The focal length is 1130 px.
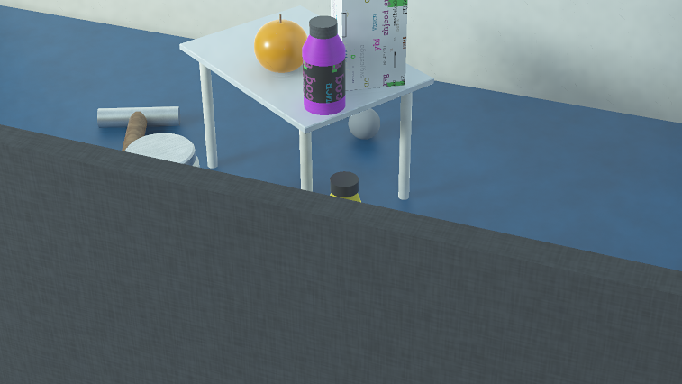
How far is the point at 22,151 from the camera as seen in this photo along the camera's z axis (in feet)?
2.22

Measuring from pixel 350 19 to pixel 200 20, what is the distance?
27.43 inches

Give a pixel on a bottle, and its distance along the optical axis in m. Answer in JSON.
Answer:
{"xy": [323, 68], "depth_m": 1.193}

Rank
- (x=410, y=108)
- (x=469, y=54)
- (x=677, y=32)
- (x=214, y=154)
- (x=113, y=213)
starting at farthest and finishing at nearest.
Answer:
1. (x=469, y=54)
2. (x=677, y=32)
3. (x=214, y=154)
4. (x=410, y=108)
5. (x=113, y=213)

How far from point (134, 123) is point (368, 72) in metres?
0.39

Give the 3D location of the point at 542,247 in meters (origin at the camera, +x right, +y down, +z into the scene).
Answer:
(0.105, 0.029, 0.590)

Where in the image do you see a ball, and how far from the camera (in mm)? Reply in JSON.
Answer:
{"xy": [364, 124], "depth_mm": 1484}

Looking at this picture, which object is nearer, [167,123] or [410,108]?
[410,108]

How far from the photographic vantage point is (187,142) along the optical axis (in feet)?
4.22

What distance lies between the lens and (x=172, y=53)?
173.1 cm

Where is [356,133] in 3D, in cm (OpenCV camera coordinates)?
(2.0, -7.7, 149.4)

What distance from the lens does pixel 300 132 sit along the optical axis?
4.059ft

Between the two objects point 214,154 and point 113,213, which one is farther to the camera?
point 214,154

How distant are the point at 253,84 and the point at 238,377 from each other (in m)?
0.62

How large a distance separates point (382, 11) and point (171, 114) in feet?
1.38

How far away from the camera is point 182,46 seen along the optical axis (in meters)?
1.37

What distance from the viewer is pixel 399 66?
1.26m

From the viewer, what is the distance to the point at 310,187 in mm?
1276

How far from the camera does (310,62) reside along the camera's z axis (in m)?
1.19
